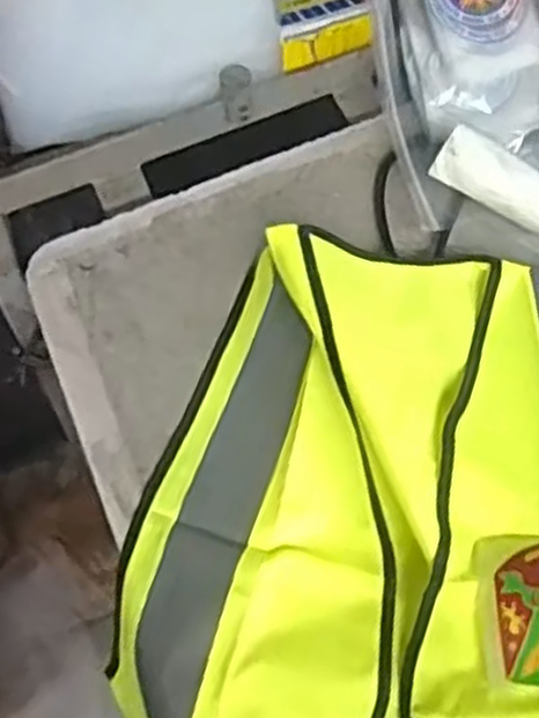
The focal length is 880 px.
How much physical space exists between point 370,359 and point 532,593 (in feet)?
0.571

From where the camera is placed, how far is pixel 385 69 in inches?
26.73

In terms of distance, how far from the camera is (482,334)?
61.9 cm

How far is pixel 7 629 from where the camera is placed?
145.9 centimetres

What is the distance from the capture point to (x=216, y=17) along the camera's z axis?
63.6cm

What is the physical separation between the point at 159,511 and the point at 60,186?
0.279 metres

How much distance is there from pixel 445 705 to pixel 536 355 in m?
0.224

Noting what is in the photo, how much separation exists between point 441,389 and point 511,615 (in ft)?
0.481

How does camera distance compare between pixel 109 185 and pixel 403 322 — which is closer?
pixel 403 322

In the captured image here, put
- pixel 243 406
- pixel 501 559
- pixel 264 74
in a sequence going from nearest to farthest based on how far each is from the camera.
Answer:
pixel 501 559 → pixel 243 406 → pixel 264 74

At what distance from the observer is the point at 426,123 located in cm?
68.7

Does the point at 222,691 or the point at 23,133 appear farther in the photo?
the point at 23,133

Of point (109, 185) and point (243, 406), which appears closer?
point (243, 406)

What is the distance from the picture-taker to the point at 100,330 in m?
0.656

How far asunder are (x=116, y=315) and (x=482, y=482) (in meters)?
0.287

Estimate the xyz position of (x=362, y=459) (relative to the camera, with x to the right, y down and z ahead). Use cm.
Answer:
(6.2, 6.3, 59.0)

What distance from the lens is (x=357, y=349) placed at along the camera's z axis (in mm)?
599

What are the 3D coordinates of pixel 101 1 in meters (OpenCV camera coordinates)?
(-0.119, -0.251, 0.598)

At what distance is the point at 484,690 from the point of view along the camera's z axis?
54.6 cm

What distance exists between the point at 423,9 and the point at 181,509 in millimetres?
441

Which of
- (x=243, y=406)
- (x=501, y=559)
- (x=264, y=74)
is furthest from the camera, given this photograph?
(x=264, y=74)

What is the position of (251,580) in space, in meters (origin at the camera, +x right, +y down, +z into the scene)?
(-0.009, 0.135, 0.585)

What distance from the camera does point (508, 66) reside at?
2.251ft
